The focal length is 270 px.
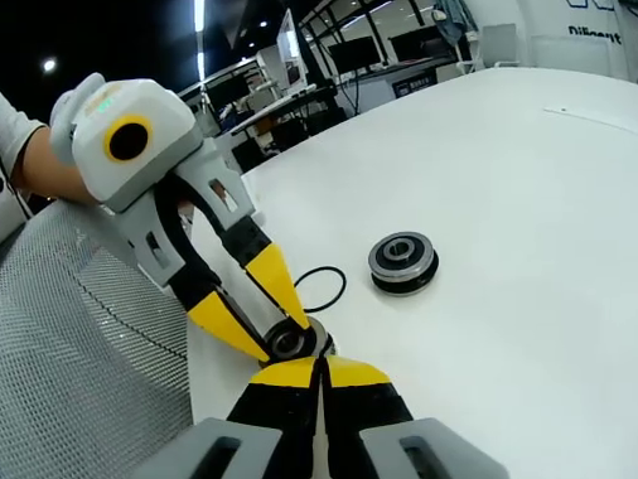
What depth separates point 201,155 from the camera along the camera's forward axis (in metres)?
0.15

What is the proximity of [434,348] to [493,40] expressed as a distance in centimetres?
250.1

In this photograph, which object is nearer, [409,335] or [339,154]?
[409,335]

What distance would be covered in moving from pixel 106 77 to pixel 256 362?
4579 millimetres

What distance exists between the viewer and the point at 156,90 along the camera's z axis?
10.2cm

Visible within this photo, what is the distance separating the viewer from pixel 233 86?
289.2cm

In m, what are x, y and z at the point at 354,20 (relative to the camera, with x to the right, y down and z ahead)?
(0.605, -3.482, 3.184)

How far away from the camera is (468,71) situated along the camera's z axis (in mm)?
1679

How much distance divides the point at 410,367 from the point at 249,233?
10.9 centimetres

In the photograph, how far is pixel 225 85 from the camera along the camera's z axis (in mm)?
2842

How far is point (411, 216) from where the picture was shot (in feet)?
0.71

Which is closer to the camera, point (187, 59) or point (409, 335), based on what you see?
point (409, 335)

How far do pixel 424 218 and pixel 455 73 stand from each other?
7.794 ft

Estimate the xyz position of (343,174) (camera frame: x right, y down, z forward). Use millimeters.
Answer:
(33, -87, 351)

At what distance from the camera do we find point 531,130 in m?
0.25

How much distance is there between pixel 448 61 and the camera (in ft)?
5.62

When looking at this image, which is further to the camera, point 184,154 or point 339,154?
point 339,154

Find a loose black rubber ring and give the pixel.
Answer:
(343, 285)
